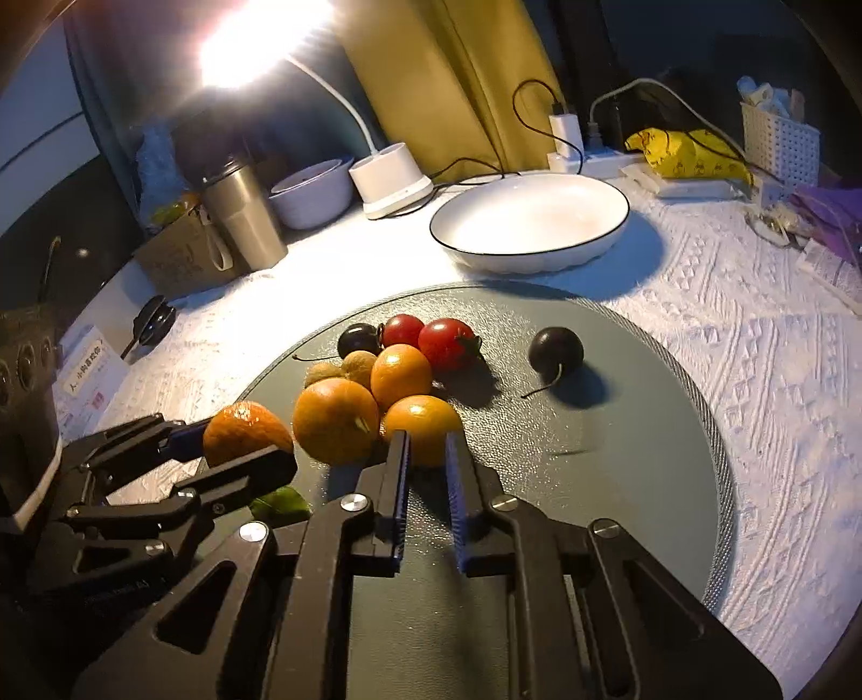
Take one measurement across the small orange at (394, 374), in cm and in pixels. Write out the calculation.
Actual size ≈ 3.1 cm
Endpoints: (371, 384), (428, 362)
Apparent size = √((428 − 371)² + (384 − 362)²) = 61 px
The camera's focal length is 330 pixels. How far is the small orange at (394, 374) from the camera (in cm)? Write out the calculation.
Depth = focal length × actual size ÷ apparent size = 330 × 3.1 ÷ 61 = 16.8 cm
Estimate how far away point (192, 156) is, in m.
0.386
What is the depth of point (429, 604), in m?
0.104
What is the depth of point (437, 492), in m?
0.140
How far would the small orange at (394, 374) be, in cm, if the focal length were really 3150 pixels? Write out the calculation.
Depth = focal length × actual size ÷ apparent size = 3150 × 3.1 ÷ 61 = 160.1 cm
